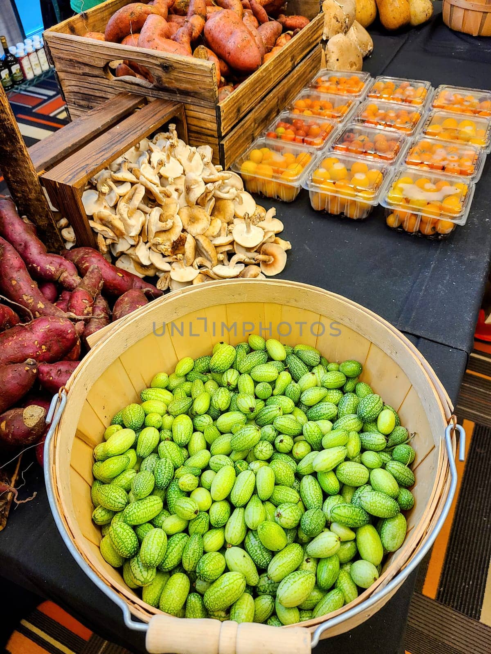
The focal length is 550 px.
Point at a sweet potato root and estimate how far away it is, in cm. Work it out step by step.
Pixel: (109, 272)
Opposite edges: (64, 251), (158, 297)
Span in the image = √((158 − 64)² + (297 − 251)²) = 105 px
Real span ≈ 15.7 cm
Distance from the camera = focal length × real span / span in the image = 550 × 15.7 / 105 = 82.2 cm
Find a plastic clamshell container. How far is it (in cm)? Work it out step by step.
Pixel: (426, 202)
Opposite edges: (380, 201), (470, 204)
Span in the image = √((470 − 380)² + (204 − 201)²) = 90 px
Real span ≈ 15.3 cm
Distance from the camera = focal length × real span / span in the image = 550 × 15.3 / 90 = 93.5 cm
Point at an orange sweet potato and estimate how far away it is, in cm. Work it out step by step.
Pixel: (232, 41)
Opposite edges: (211, 14), (255, 70)
Span in the image = √((255 − 211)² + (70 − 14)²) = 71 px
Real span ≈ 13.2 cm
Distance from the camera = focal length × real span / span in the image = 550 × 13.2 / 71 = 102.3 cm
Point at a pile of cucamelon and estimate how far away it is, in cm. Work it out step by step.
Pixel: (254, 486)
Opposite edges: (94, 515), (414, 457)
Span in the image = √((414 − 94)² + (515 − 457)²) = 325 px
Real span ≈ 35.1 cm
Distance from the camera = focal length × real span / span in the image = 550 × 35.1 / 325 = 59.4 cm
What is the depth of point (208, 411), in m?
0.678
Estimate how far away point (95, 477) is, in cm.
62.5
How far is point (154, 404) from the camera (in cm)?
67.5
